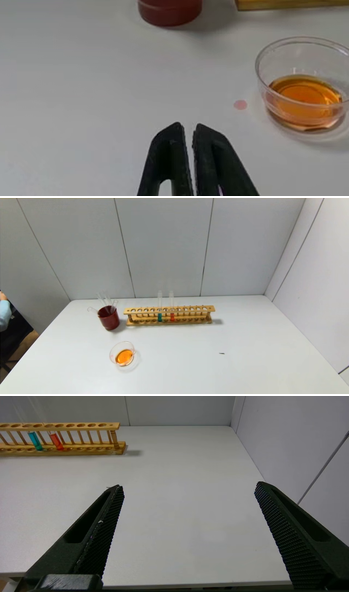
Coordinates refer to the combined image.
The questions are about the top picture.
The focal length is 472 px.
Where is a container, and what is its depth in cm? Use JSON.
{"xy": [311, 45], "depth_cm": 41.9}
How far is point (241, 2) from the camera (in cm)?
50.3
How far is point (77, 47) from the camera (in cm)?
48.3
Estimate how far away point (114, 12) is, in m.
0.520
